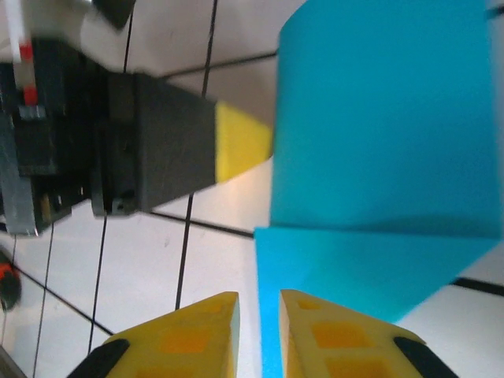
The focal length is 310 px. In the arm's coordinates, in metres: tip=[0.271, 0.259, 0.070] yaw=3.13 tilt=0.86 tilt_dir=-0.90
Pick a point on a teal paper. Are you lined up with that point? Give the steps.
Teal paper: at (379, 275)
Where the gripper would land if it went straight down: (327, 286)
Offset right in the picture ≈ 0.021 m
Offset up in the picture ≈ 0.005 m
Picture right, in the arm's axes = (cos(yaw), sin(yaw)) = (cos(3.13), sin(3.13)) = (-1.000, 0.012)
Picture up, in the arm's axes = (-sin(yaw), cos(yaw)) = (-0.012, -1.000)
Move = offset right · picture right + offset up · picture up = 0.021 · (-1.000, 0.012) + 0.005 · (-0.012, -1.000) = (-0.021, -0.005) m
Target = tip + move = (0.271, 0.259) + (-0.021, -0.005) = (0.250, 0.254) m
Length of the move = √((-0.021)² + (-0.005)²) = 0.022 m
Lined up (within 0.02 m)? 0.022 ≥ 0.02, so no
